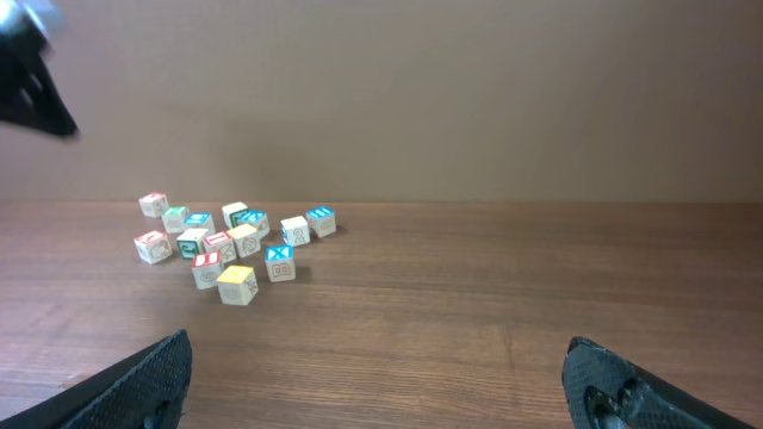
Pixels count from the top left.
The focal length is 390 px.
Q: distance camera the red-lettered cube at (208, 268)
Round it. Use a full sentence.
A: The red-lettered cube at (208, 268) sits 43 cm from the camera.
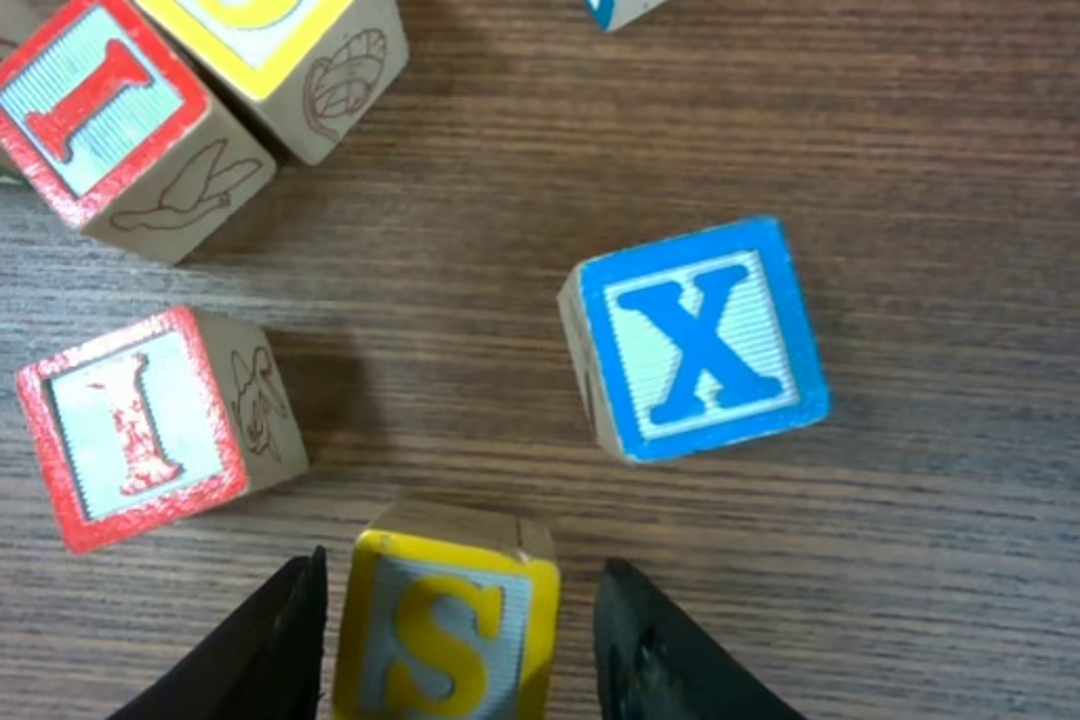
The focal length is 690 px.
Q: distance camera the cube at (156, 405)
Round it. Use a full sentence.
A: The cube at (156, 405) sits 10 cm from the camera.
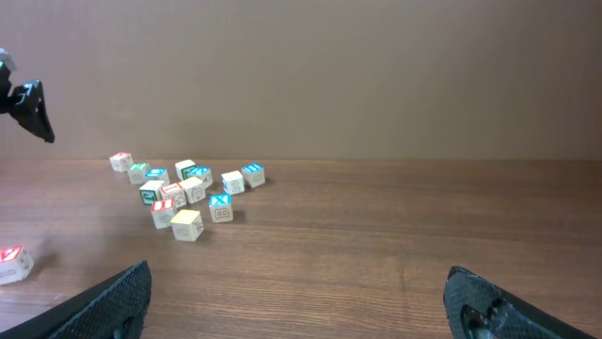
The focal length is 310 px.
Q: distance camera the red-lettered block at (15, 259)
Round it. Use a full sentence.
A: The red-lettered block at (15, 259) sits 35 cm from the camera.
